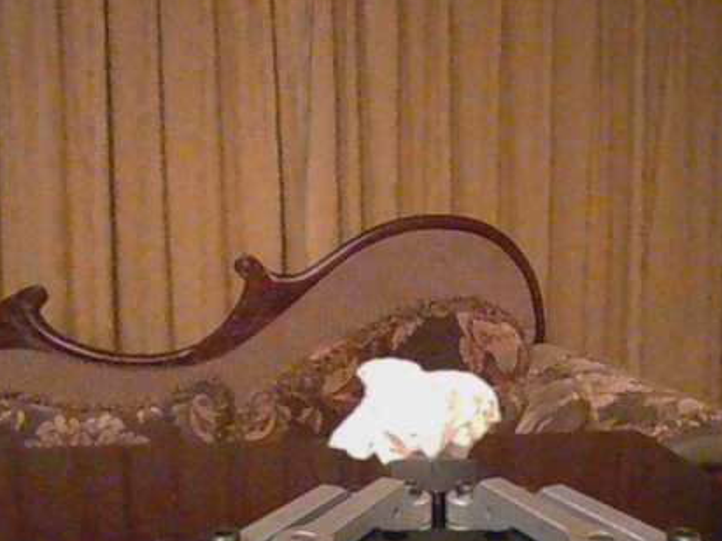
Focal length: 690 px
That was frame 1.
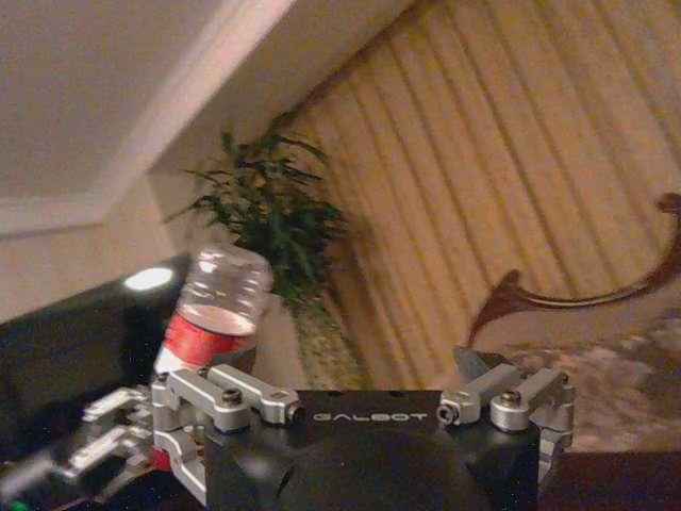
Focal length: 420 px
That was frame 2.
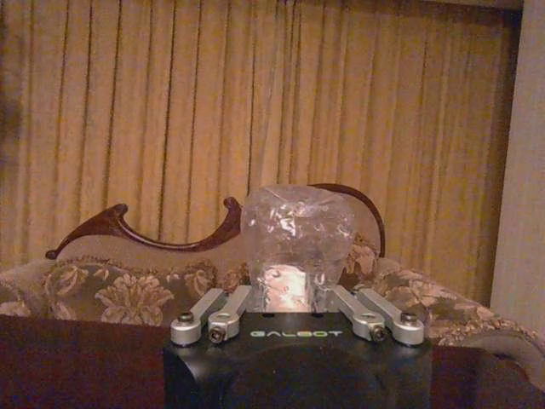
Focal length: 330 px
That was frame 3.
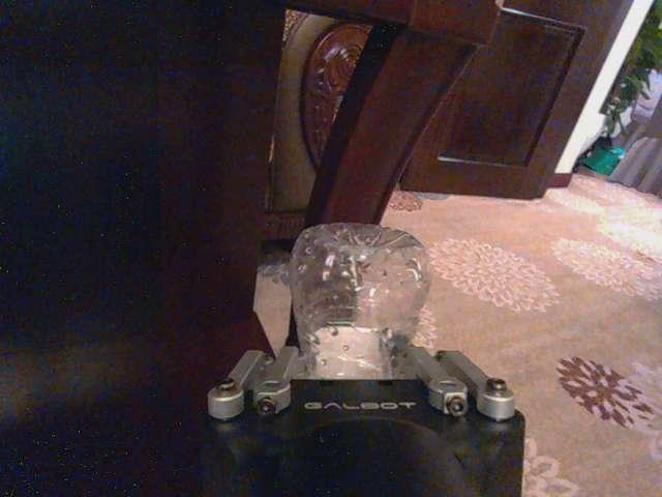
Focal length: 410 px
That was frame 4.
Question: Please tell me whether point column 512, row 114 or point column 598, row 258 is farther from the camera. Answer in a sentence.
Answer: Ranking point column 512, row 114 and point column 598, row 258 by depth, the farther comes out as point column 512, row 114.

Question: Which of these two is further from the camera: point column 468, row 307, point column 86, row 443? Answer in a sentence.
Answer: For point column 468, row 307 versus point column 86, row 443, the deeper object is point column 468, row 307.

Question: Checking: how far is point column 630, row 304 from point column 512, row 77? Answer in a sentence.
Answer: The distance of point column 630, row 304 from point column 512, row 77 is about 1.06 meters.

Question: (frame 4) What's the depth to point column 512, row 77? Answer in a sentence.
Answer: Seen from the camera, point column 512, row 77 lies at a depth of 1.77 meters.

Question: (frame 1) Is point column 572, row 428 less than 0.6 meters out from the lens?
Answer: no

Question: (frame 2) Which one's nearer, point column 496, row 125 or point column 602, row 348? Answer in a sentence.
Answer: In the comparison between point column 496, row 125 and point column 602, row 348, the closer to the camera is point column 602, row 348.

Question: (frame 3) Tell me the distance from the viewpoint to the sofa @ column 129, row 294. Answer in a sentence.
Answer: The image puts the sofa @ column 129, row 294 at a depth of 1.41 meters.

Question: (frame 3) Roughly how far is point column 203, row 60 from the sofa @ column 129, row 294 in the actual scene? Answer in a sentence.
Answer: The real-world distance between point column 203, row 60 and the sofa @ column 129, row 294 is approximately 1.53 meters.

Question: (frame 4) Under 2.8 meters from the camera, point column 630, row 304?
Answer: yes

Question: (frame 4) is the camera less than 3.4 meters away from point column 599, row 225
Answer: yes

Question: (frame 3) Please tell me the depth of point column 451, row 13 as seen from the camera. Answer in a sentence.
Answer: In camera coordinates, point column 451, row 13 has a depth of 2.23 meters.

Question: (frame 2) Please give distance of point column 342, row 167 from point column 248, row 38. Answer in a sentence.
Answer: The estimated distance from point column 248, row 38 to point column 342, row 167 is 1.01 meters.

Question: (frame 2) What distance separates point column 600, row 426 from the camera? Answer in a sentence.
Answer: The distance between the camera and point column 600, row 426 comes out to 1.24 meters.

